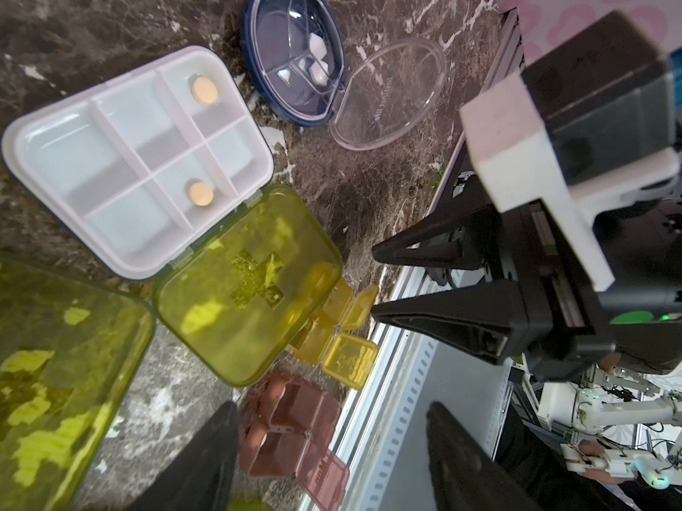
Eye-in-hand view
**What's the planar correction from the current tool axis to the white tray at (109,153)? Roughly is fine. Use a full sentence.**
Lining up the fingers on the white tray means moving them 0.09m to the left and 0.07m up.

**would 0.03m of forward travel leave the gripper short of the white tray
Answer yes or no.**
Yes

